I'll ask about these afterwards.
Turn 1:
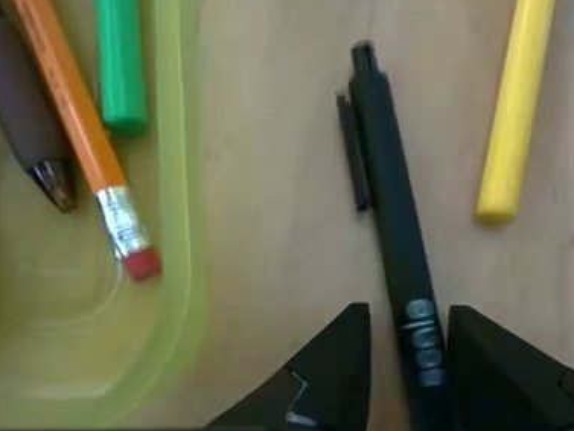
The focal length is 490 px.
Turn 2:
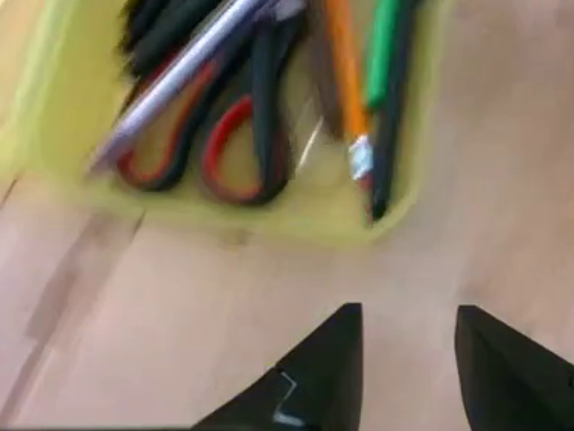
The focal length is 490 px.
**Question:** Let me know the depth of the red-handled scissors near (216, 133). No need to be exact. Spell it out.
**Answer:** Eight inches.

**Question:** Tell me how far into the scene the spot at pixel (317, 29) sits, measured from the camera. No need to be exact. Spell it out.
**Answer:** Eight inches.

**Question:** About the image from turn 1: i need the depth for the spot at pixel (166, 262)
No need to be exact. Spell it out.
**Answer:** Four inches.

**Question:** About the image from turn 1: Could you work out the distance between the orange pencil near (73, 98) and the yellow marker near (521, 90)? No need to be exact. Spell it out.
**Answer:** Four inches.

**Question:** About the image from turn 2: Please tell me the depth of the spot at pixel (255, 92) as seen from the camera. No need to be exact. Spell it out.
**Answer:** Eight inches.

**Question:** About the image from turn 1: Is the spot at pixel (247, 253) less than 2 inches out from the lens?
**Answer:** No.

